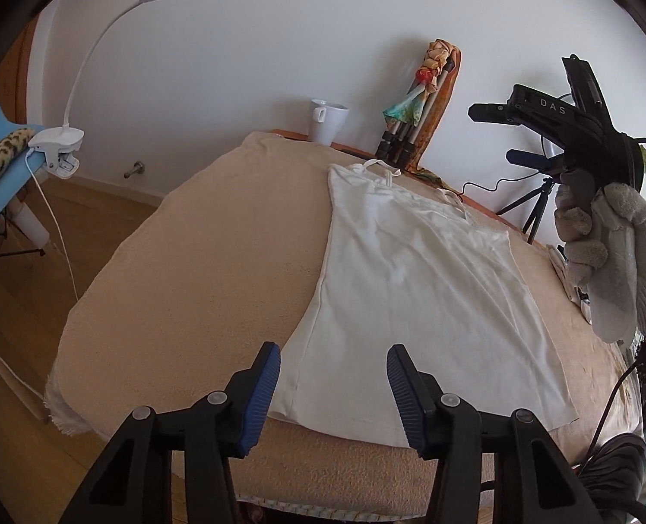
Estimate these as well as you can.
Q: Of the spot at [480, 265] and the beige towel-covered table at [189, 290], is the latter farther from the camera?
A: No
Q: is the camera less than 300 millimetres away from the spot at [280, 161]
A: No
Q: What depth does the camera see the spot at [408, 98] at? (Unit: mm) No need to be exact.
A: 436
Q: Measure how far the spot at [354, 199] and the beige towel-covered table at [189, 290] are from each other. (Unit: mm) No need to be exact.
A: 239
Q: How far is the spot at [266, 284] located from the spot at [404, 396]? (Unit: mm) No need to be exact.
A: 159
